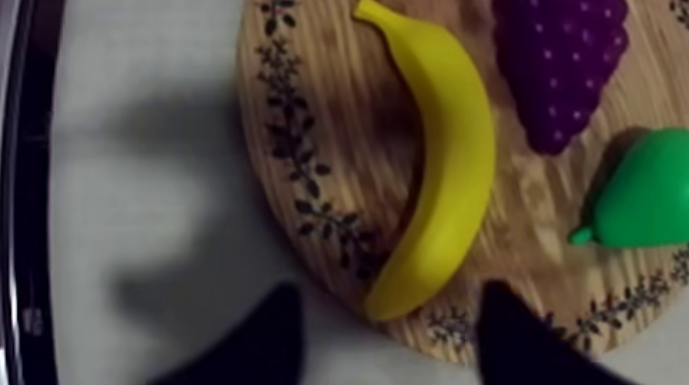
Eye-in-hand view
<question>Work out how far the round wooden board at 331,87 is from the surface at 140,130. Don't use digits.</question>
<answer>Nine centimetres</answer>
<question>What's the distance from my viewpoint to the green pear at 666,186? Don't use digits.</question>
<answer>Twenty-three centimetres</answer>
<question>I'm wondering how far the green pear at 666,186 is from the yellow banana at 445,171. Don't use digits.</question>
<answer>Eleven centimetres</answer>
